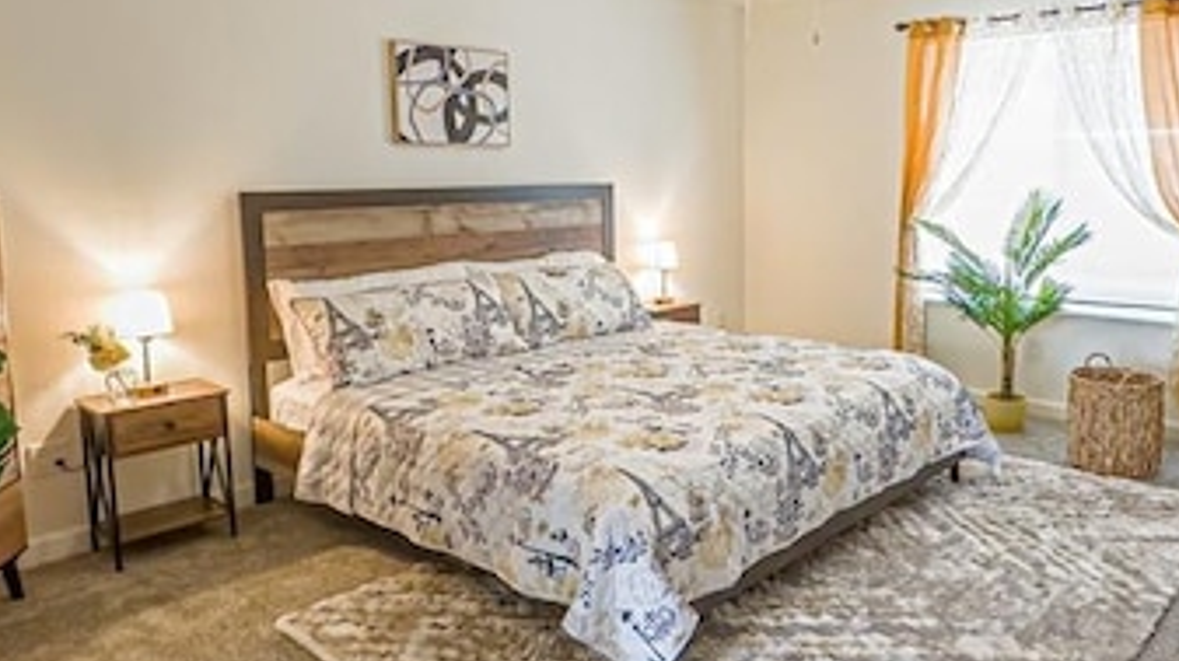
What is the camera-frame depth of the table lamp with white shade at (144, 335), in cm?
332.4
